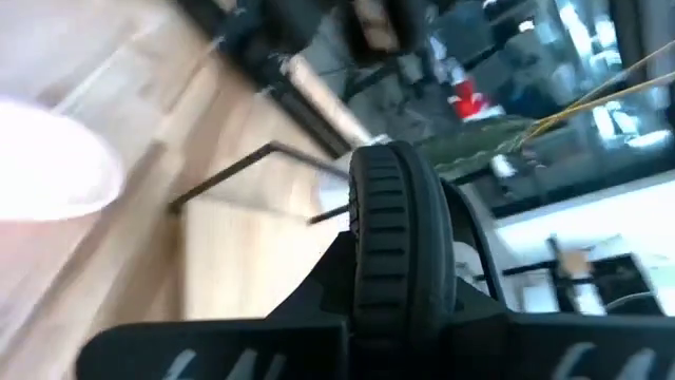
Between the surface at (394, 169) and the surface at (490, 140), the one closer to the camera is the surface at (394, 169).
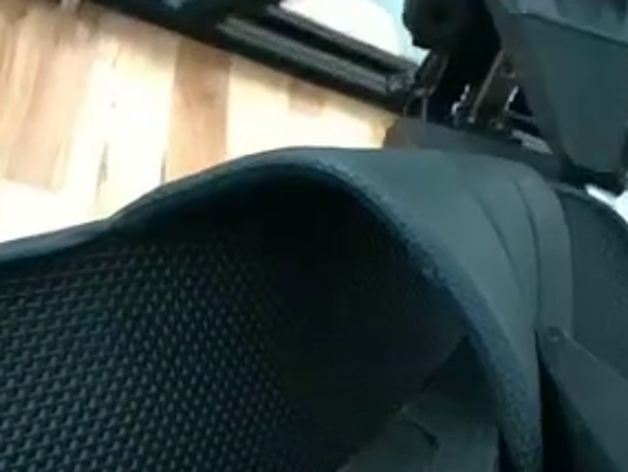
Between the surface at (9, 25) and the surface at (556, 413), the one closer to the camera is the surface at (556, 413).
